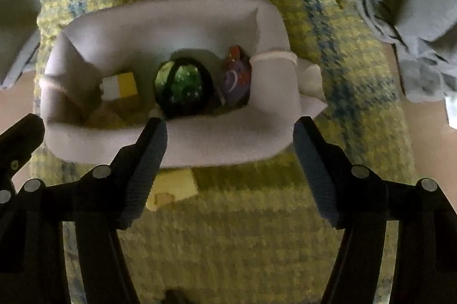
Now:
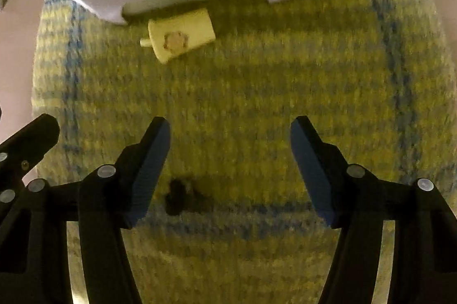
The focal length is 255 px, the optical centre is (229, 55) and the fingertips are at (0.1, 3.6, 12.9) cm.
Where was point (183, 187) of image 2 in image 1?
[175, 298]
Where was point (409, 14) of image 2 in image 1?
[380, 152]
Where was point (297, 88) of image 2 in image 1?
[269, 231]
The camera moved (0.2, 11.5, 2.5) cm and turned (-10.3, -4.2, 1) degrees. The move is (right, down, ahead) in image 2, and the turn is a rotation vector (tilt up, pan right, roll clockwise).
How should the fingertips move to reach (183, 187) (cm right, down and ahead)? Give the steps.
Same point in image 1: (175, 298)
Lens distortion: too large to triangulate
Depth ~ 21.1 cm
Right of the camera ~ -4.3 cm
Down from the camera ~ 12.3 cm
From the fingertips = (right, down, depth) - fingertips = (-4.3, 12.3, 21.1) - (0.1, 3.6, 12.9) = (-4.4, 8.7, 8.2) cm
Would the fingertips close on that exact spot? no
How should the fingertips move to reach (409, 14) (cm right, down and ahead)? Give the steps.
Same point in image 1: (380, 152)
Lens distortion: too large to triangulate
Depth ~ 23.0 cm
Right of the camera ~ 20.2 cm
Down from the camera ~ -4.6 cm
From the fingertips = (right, down, depth) - fingertips = (20.2, -4.6, 23.0) - (0.1, 3.6, 12.9) = (20.1, -8.2, 10.1) cm
Would the fingertips close on that exact spot? no
